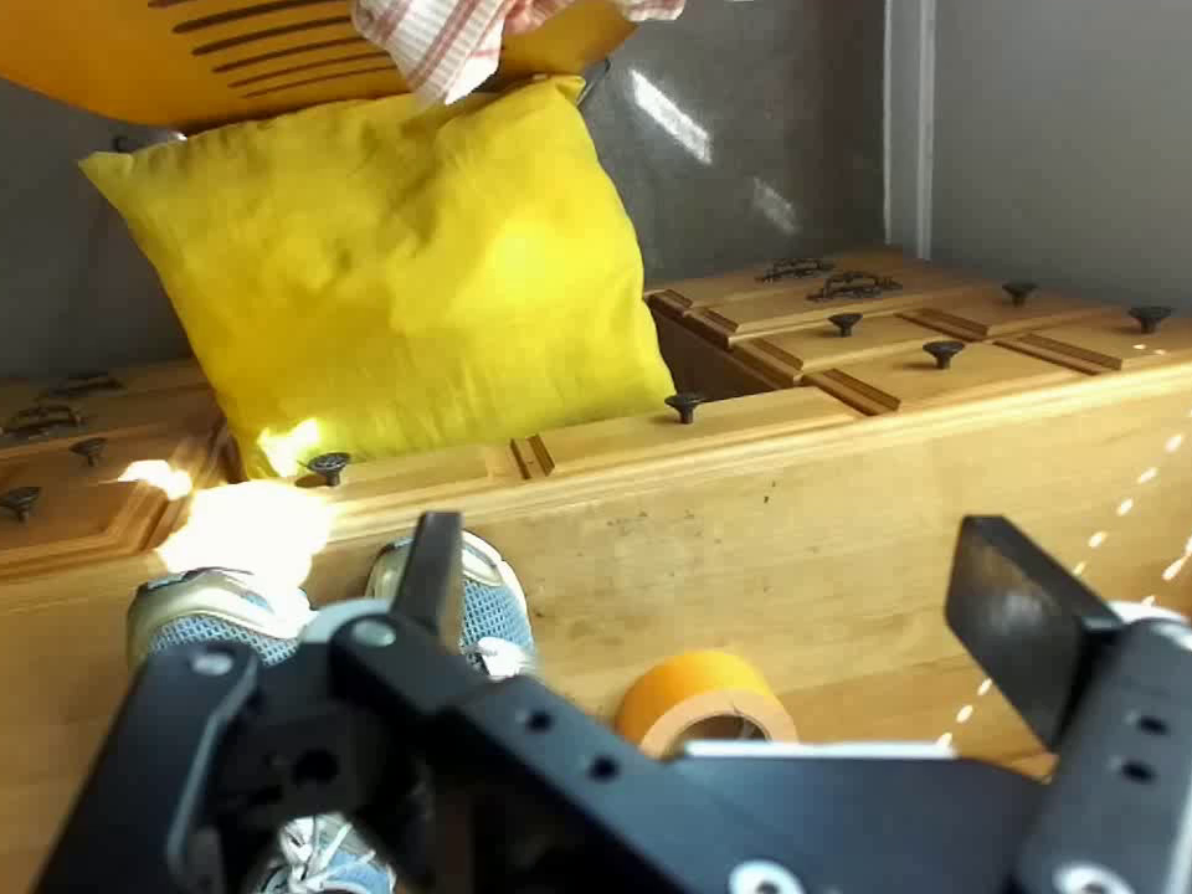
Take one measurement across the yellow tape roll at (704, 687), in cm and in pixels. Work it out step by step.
Real size: about 10.8 cm
Edges: (617, 711), (772, 693)
Apparent size = sqrt((772 - 617)^2 + (711 - 693)^2) = 156 px
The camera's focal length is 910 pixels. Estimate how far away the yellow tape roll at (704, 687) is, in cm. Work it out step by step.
Distance from the camera = focal length * real size / apparent size = 910 * 10.8 / 156 = 63.0 cm
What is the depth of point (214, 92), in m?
0.69
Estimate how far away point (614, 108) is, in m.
1.24
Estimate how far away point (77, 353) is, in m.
1.23
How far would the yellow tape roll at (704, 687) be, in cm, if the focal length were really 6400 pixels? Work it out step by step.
Distance from the camera = focal length * real size / apparent size = 6400 * 10.8 / 156 = 443.1 cm
